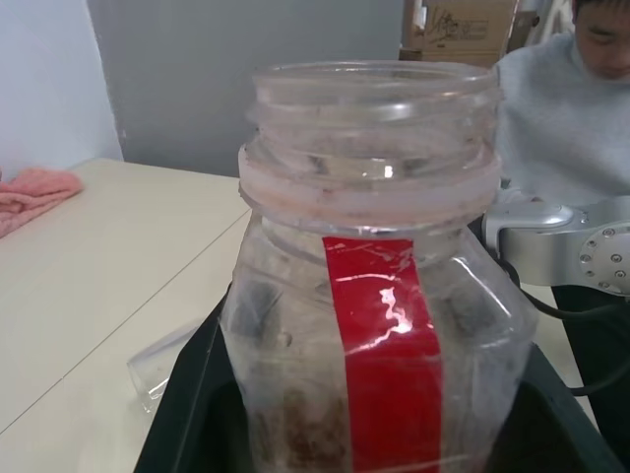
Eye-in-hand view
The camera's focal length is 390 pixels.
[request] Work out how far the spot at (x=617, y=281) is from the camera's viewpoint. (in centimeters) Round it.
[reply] That's 24 centimeters.
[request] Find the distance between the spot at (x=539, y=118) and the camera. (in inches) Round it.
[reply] Maybe 24 inches.
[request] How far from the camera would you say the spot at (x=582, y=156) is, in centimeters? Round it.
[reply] The camera is 58 centimeters from the spot at (x=582, y=156).
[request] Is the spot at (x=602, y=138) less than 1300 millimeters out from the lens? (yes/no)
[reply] Yes
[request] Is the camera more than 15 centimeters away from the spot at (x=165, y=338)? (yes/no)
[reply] Yes
